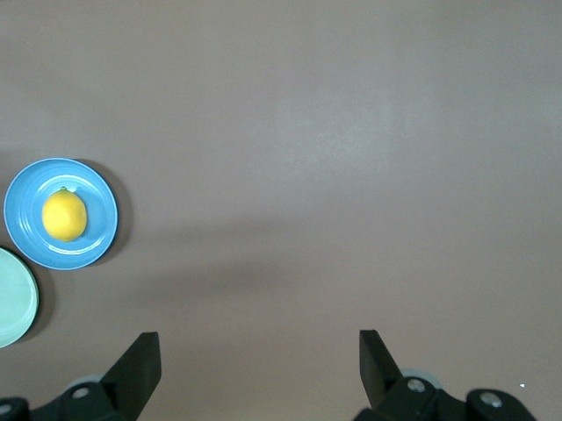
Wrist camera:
### How far off is the blue plate located at (99, 237) from the lemon located at (65, 216)?
Roughly 71 mm in a straight line.

### Width of the lemon please.
About 77 mm.

### Give me the range from the camera to the blue plate.
Approximately 605 mm.

### Depth estimate for the lemon, please.
Maybe 551 mm.

